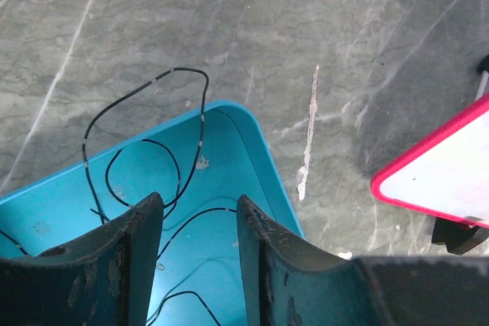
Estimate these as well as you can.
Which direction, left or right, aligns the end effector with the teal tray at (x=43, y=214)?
left
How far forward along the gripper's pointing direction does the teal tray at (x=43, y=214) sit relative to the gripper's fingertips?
around 17 millimetres
